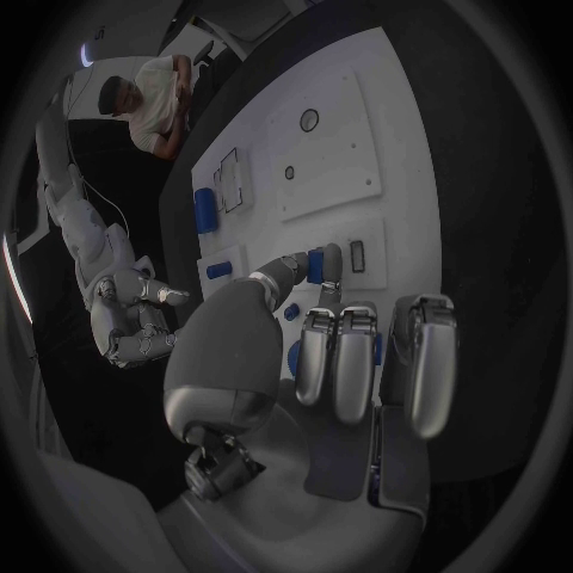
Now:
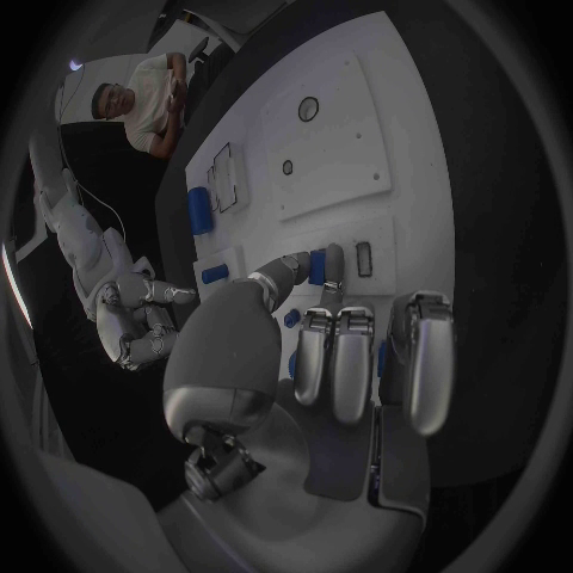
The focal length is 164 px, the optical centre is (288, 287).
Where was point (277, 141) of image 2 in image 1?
[280, 148]
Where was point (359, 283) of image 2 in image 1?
[353, 278]
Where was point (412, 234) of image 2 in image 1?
[401, 234]
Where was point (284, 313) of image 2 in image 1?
[284, 308]
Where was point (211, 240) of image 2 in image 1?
[216, 239]
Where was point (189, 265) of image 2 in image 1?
[192, 263]
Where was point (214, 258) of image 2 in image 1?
[218, 256]
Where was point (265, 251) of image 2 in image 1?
[267, 249]
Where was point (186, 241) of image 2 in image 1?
[191, 239]
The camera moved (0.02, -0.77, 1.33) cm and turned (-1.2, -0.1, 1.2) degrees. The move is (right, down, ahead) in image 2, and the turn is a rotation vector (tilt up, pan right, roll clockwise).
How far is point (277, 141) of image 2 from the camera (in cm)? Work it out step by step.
Same point in image 1: (280, 148)
Lens distortion: too large to triangulate
Depth: about 13.8 cm
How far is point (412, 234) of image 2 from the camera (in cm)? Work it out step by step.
Same point in image 1: (401, 234)
Lens distortion: too large to triangulate
Depth: about 10.0 cm
